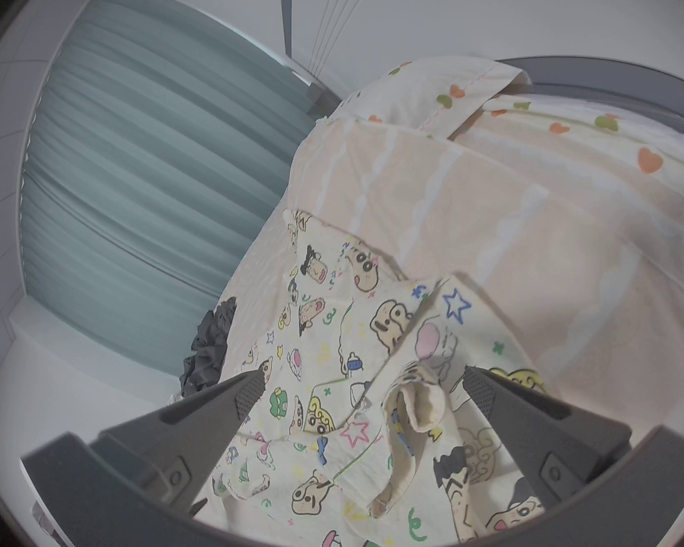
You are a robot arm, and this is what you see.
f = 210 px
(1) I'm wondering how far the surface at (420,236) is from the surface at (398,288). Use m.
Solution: 0.054 meters
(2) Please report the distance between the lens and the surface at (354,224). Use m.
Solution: 0.249 meters
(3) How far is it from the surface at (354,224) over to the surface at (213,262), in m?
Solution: 1.681 meters
